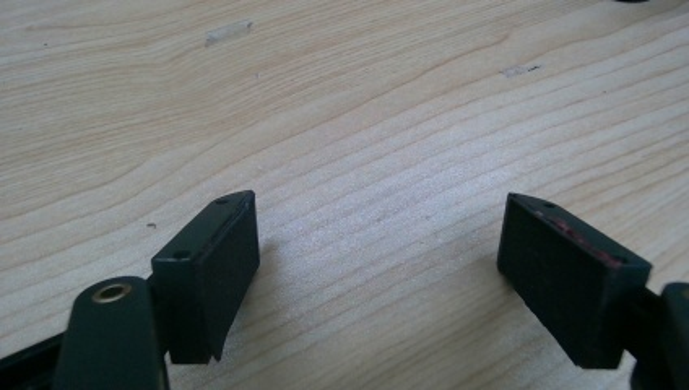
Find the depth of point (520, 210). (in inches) 3.2 inches.
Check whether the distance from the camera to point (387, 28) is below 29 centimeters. Yep.
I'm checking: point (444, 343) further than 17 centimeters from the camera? Nope.
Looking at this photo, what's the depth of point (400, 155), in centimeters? 12.8 centimeters.
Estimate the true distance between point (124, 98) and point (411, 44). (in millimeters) 122 millimeters.
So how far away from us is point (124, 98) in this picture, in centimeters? 14.0 centimeters.
